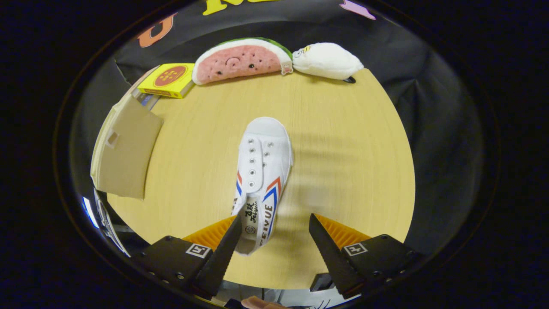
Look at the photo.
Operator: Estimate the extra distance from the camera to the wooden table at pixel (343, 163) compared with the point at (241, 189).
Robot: about 5.0 cm
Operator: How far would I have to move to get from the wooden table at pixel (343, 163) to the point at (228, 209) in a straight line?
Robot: about 22.0 cm
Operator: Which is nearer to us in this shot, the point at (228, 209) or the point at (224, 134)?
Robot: the point at (228, 209)
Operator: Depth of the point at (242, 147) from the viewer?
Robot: about 20.7 cm
